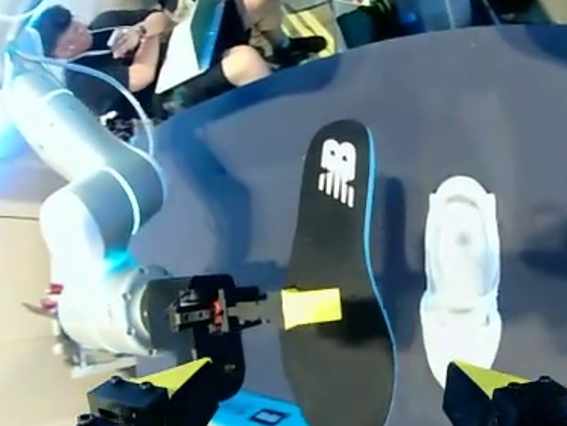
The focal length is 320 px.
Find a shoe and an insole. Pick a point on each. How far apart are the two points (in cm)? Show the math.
Shoe: pixel (461, 270), depth ≈ 34.8 cm
Insole: pixel (339, 270), depth ≈ 22.8 cm
Difference across the image ≈ 14.3 cm
Depth difference = 34.8 − 22.8 = 12.0 cm
Distance = √(difference across the image² + depth difference²) = √(14.3² + 12.0²) = 18.7 cm
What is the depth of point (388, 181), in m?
0.48
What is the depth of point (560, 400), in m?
0.06
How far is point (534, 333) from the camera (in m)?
0.38
